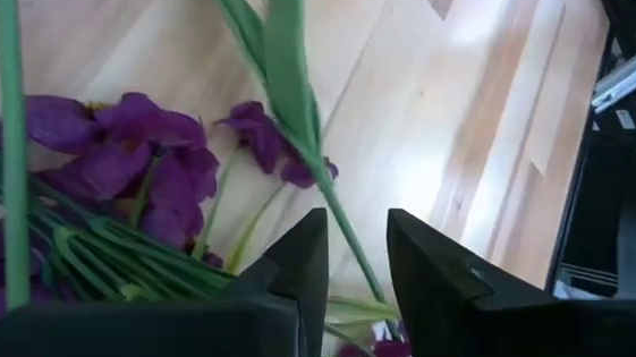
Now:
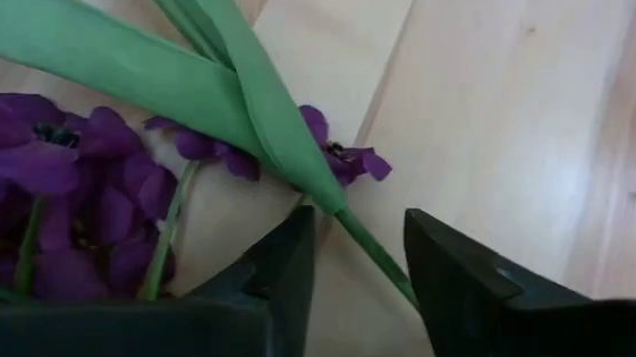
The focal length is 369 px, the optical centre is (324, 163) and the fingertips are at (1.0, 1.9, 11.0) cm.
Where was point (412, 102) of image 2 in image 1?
[348, 131]
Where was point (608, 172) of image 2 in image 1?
[449, 188]
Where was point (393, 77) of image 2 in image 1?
[338, 115]
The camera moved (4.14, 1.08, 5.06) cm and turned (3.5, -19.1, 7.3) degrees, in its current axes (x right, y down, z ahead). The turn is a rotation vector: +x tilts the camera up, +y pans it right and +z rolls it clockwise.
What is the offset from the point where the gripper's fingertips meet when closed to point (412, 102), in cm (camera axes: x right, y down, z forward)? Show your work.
Same point in image 1: (348, 131)
Lens distortion: small
With the camera's turn undone = (348, 131) rotated by (-3.5, 19.1, -7.3) degrees = (475, 141)
Parallax in x = 475 - 412 = 63 px
Pixels from centre = 475 - 324 = 151 px
Depth = (focal length * move right - pixels from centre * move ahead) / parallax = (369 * 4.14 - 151 * 5.06) / 63 = (1527.66 - 764.06) / 63 = 763.6 / 63 = 12.1 cm
Right of the camera = (x - centre x) * depth / focal length = (412 - 324) * 12.1 / 369 = 2.9 cm
Down from the camera = (y - centre y) * depth / focal length = (102 - 163) * 12.1 / 369 = -2.0 cm
Offset = (right, down, depth) - fingertips = (2.9, -2.0, 12.1) - (1.0, 1.9, 11.0) = (1.9, -3.9, 1.1) cm
Between the fingers? no
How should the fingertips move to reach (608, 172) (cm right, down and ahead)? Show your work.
Same point in image 1: (449, 188)
Lens distortion: small
With the camera's turn undone = (449, 188) rotated by (-3.5, 19.1, -7.3) degrees = (616, 190)
Parallax in y = 190 - 172 = 18 px
Pixels from centre = 190 - 163 = 27 px
Depth = (focal length * move down - pixels from centre * move ahead) / parallax = (369 * 1.08 - 27 * 5.06) / 18 = (398.52 - 136.62) / 18 = 261.9 / 18 = 14.5 cm
Right of the camera ≈ 11.3 cm
Down from the camera ≈ 0.4 cm
Offset = (right, down, depth) - fingertips = (11.3, 0.4, 14.5) - (1.0, 1.9, 11.0) = (10.3, -1.5, 3.5) cm
Between the fingers? no
